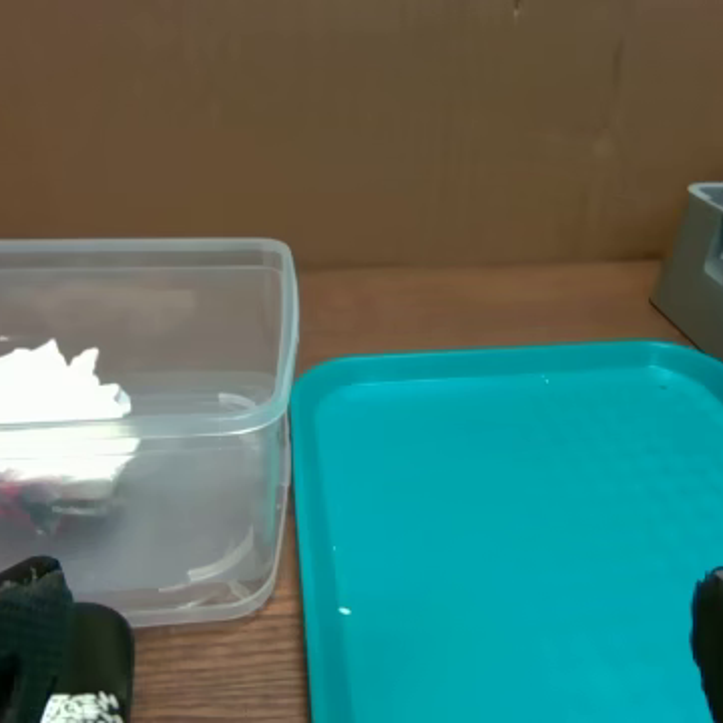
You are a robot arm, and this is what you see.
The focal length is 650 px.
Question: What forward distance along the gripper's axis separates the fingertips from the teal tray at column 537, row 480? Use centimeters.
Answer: approx. 22.8 cm

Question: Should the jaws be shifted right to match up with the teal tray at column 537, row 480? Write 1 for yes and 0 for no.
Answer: 1

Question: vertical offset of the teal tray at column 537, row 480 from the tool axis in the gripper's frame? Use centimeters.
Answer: down: 14.7 cm

